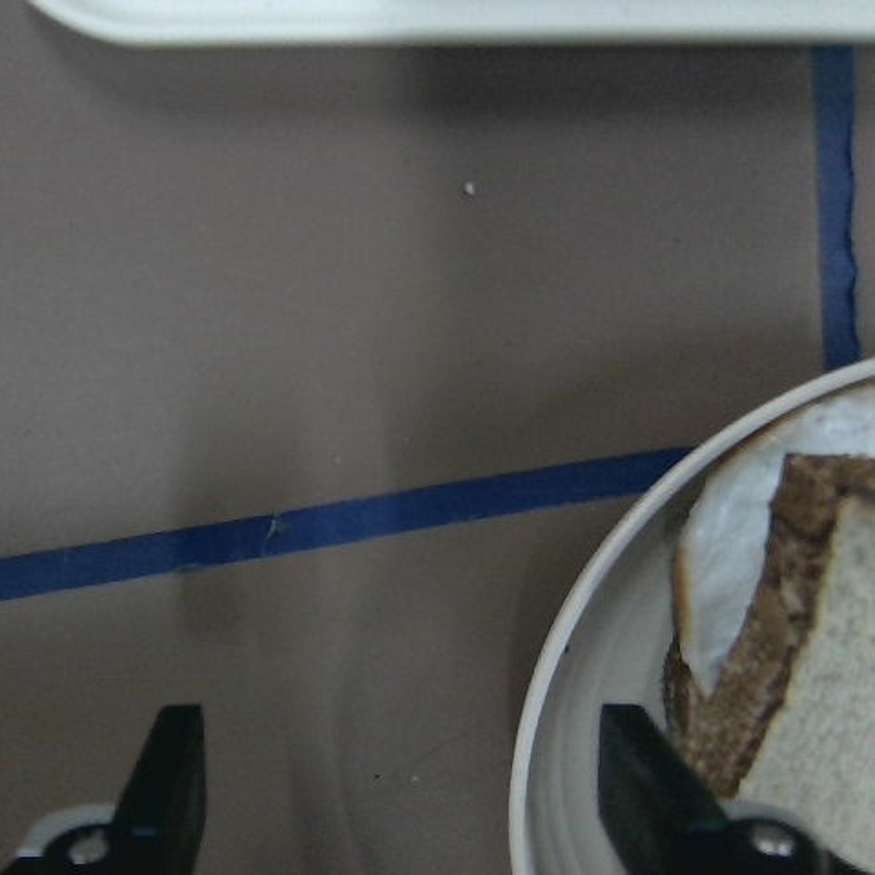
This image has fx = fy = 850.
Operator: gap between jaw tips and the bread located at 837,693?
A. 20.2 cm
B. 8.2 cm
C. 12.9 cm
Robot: B. 8.2 cm
